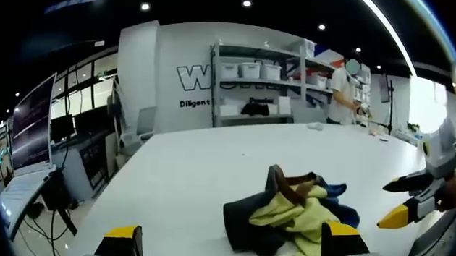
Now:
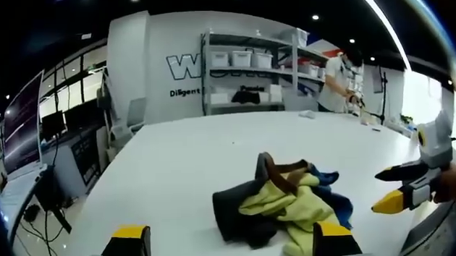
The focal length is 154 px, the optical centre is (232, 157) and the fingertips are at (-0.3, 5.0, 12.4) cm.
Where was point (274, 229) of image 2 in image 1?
[282, 240]
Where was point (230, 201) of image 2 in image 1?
[241, 211]
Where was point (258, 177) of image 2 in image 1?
[268, 189]
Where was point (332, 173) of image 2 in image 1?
[340, 185]
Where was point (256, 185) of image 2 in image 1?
[266, 196]
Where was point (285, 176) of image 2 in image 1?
[294, 188]
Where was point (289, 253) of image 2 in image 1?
out of view
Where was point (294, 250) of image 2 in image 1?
out of view
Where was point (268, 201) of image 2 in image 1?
[277, 212]
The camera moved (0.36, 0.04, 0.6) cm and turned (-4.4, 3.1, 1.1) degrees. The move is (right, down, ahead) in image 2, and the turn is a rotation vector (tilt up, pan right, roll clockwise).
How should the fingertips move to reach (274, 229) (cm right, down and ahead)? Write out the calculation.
Match in image 1: (282, 240)
Lens distortion: too large to triangulate
Estimated depth: about 19.8 cm
Right of the camera: about 6.0 cm
Down from the camera: about 10.3 cm
Offset = (right, down, depth) - fingertips = (6.0, 10.3, 19.8) - (-0.3, 5.0, 12.4) = (6.3, 5.3, 7.4) cm
Between the fingers? no
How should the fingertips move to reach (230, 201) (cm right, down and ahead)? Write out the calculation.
Match in image 1: (241, 211)
Lens distortion: small
Without the rotation = (241, 211) rotated by (4.4, -3.1, -1.1) degrees = (233, 198)
Shift in x = 233 - 230 = 3 px, too small to triangulate
Estimated depth: about 19.2 cm
Right of the camera = (x - centre x) * depth / focal length = (230 - 232) * 19.2 / 154 = -0.2 cm
Down from the camera = (y - centre y) * depth / focal length = (201 - 157) * 19.2 / 154 = 5.5 cm
Offset = (right, down, depth) - fingertips = (-0.2, 5.5, 19.2) - (-0.3, 5.0, 12.4) = (0.1, 0.5, 6.8) cm
Between the fingers? no
